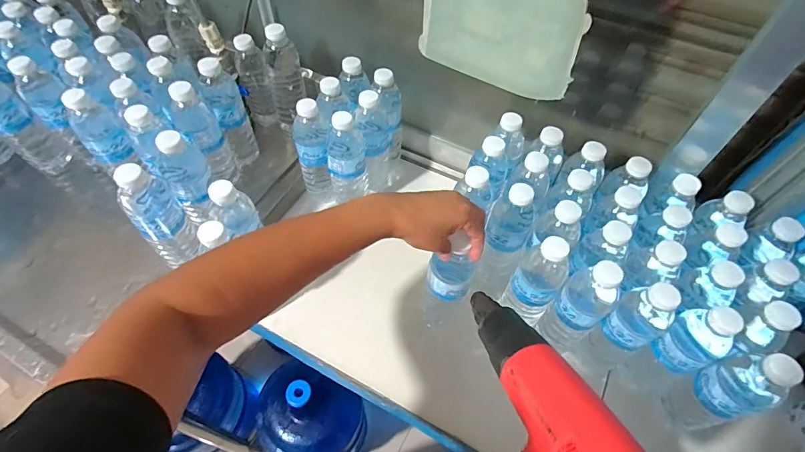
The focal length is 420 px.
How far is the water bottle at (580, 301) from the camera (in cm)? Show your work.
Opposite edges: (616, 263), (547, 342)
Physical size ≈ 13.8 cm
Size in pixels = sqrt((616 - 547)^2 + (342 - 263)^2) = 105 px
Depth = focal length * physical size / size in pixels = 420 * 13.8 / 105 = 55.2 cm
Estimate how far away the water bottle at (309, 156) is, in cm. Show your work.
Opposite edges: (308, 98), (313, 198)
Physical size ≈ 17.1 cm
Size in pixels = sqrt((313 - 308)^2 + (198 - 98)^2) = 100 px
Depth = focal length * physical size / size in pixels = 420 * 17.1 / 100 = 71.8 cm
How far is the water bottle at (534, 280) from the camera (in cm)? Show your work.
Opposite edges: (565, 239), (515, 311)
Physical size ≈ 11.6 cm
Size in pixels = sqrt((565 - 515)^2 + (311 - 239)^2) = 88 px
Depth = focal length * physical size / size in pixels = 420 * 11.6 / 88 = 55.4 cm
